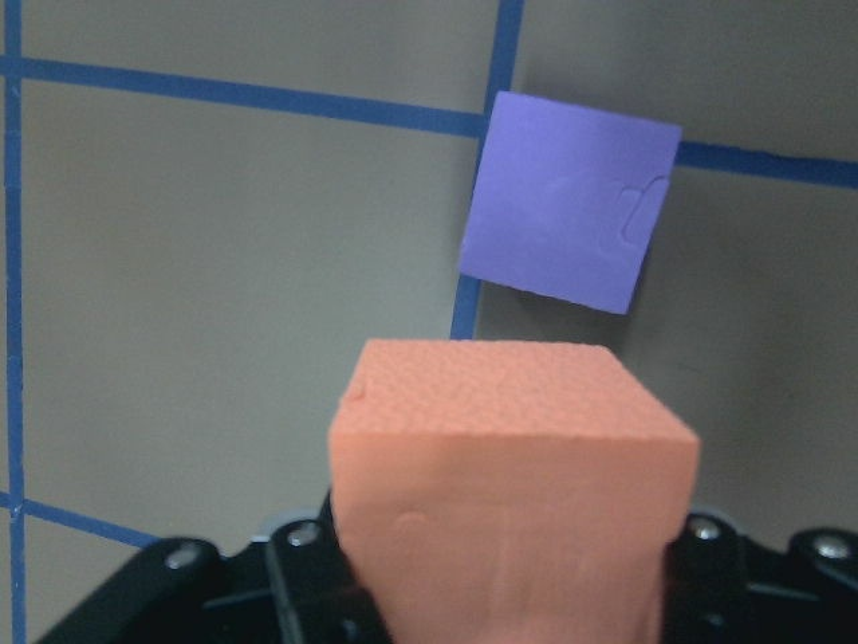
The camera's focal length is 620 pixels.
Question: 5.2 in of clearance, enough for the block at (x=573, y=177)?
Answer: yes

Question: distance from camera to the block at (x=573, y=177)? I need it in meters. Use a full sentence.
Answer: The block at (x=573, y=177) is at a depth of 0.207 m.

